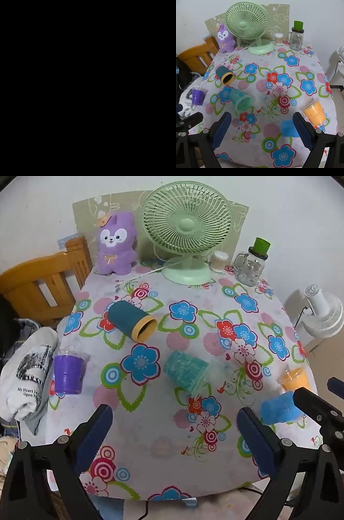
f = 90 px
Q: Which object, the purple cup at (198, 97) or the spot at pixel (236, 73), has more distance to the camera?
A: spot at pixel (236, 73)
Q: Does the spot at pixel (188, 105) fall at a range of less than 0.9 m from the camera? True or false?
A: true
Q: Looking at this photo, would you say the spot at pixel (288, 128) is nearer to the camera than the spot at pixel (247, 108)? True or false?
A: true
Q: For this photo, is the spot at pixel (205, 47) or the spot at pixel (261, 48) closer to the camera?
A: spot at pixel (261, 48)
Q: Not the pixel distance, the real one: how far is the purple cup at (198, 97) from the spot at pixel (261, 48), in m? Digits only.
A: 0.444
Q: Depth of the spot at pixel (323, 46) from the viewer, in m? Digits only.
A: 0.538
